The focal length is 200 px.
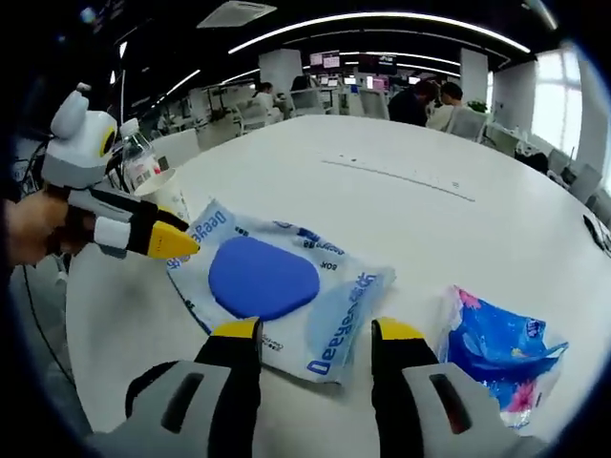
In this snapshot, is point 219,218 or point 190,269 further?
point 219,218

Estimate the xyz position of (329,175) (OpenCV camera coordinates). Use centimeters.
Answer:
(2.6, -9.7, 32.7)

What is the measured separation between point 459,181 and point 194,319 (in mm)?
443

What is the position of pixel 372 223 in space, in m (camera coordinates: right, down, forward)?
(0.067, -0.010, 0.222)

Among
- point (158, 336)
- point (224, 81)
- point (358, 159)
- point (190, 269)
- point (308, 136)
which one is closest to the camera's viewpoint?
point (158, 336)

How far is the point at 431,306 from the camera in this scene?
0.137 m

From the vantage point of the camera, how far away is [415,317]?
0.134 m

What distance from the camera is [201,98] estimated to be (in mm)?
3883

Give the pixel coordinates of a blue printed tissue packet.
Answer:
[496, 348]

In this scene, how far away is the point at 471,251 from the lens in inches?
6.86

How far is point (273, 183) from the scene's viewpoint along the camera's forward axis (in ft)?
1.047

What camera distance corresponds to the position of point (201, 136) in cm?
405.0

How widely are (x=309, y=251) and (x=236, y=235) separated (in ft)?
0.279

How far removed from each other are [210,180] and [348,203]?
28.9 cm

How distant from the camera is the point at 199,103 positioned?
390.4cm

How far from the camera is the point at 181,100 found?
139.08 inches

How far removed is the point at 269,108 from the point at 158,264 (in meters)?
2.802

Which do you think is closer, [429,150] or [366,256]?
[366,256]
